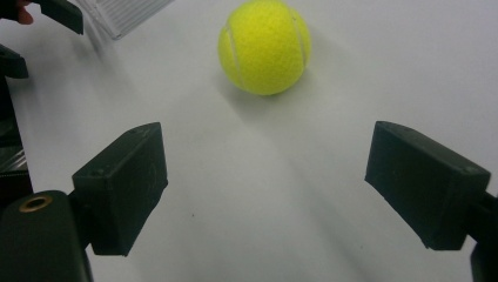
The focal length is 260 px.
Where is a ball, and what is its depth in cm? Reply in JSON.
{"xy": [264, 47], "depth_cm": 15.8}
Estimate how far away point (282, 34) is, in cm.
15.8
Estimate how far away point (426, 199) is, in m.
0.073
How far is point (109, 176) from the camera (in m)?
0.065
